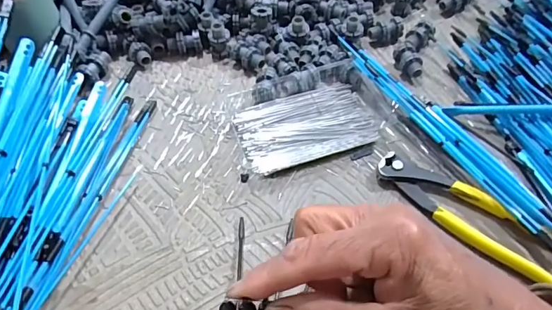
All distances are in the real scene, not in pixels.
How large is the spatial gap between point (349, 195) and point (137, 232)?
0.609 ft

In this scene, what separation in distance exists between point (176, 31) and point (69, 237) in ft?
0.83

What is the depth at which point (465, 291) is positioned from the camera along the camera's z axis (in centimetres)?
16.0

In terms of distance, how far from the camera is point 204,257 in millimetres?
346

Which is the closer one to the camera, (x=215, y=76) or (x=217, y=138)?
(x=217, y=138)

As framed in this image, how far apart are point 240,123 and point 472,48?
266 mm

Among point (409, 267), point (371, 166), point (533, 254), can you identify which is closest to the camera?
point (409, 267)

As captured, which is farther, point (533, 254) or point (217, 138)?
point (217, 138)

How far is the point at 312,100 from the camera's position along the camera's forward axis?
432 millimetres

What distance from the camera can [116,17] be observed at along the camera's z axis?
0.48 meters

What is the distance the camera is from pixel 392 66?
0.47 metres

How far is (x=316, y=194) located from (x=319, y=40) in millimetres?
189

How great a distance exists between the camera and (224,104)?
449 mm

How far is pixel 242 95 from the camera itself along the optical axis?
1.486 ft

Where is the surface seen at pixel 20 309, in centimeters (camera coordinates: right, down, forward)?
(-18.6, 11.3, 31.2)

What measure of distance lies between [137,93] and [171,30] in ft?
0.28

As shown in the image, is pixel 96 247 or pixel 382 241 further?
pixel 96 247

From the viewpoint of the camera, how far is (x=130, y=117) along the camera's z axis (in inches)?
17.12

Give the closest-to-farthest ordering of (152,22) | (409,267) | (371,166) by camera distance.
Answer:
(409,267) < (371,166) < (152,22)

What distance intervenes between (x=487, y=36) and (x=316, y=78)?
0.652 ft

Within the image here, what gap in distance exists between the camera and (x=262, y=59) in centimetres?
46.3

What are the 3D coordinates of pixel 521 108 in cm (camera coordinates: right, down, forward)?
(23.1, -4.4, 39.6)

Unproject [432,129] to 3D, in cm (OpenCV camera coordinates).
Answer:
(14.4, -2.3, 38.8)
